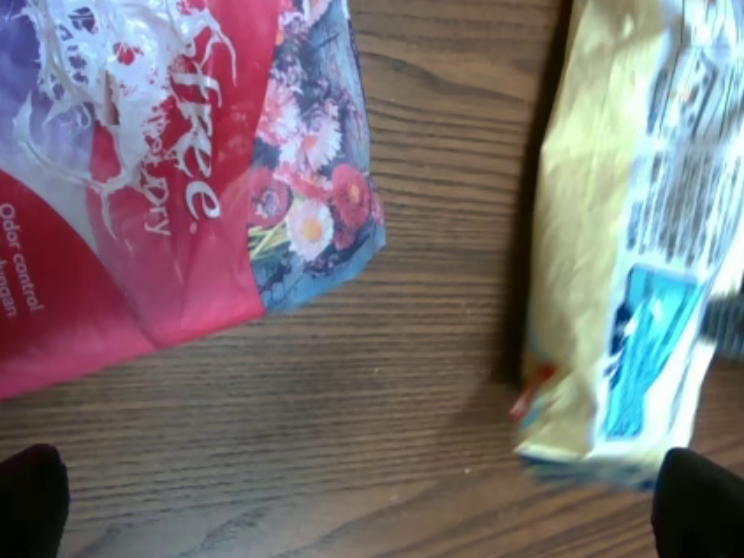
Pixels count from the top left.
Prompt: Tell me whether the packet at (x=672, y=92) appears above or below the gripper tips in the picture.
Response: above

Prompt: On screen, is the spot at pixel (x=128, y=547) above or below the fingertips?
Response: below

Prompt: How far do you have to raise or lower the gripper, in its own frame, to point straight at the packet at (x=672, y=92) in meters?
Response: up by 0.041 m

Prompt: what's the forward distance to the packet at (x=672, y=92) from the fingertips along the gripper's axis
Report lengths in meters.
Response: 0.145 m

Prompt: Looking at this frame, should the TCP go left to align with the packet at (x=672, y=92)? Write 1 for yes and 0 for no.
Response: 0

